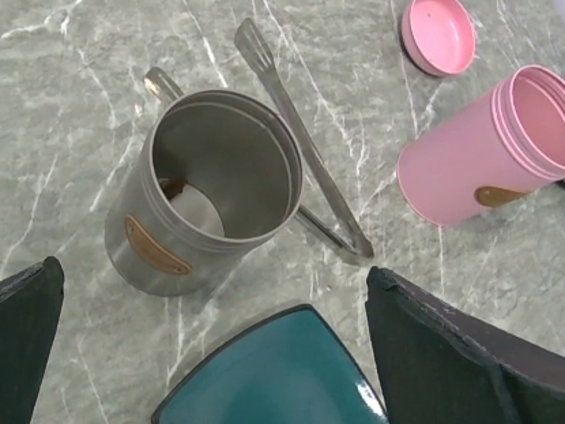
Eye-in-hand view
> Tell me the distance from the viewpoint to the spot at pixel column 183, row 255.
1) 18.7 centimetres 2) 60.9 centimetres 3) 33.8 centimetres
3
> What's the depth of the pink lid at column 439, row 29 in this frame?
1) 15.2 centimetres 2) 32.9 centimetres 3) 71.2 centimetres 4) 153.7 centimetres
3
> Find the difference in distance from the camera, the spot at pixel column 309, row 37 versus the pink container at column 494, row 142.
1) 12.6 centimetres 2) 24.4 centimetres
1
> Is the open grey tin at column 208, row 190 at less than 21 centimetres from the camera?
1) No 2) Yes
1
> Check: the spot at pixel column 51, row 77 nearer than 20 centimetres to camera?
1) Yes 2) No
2
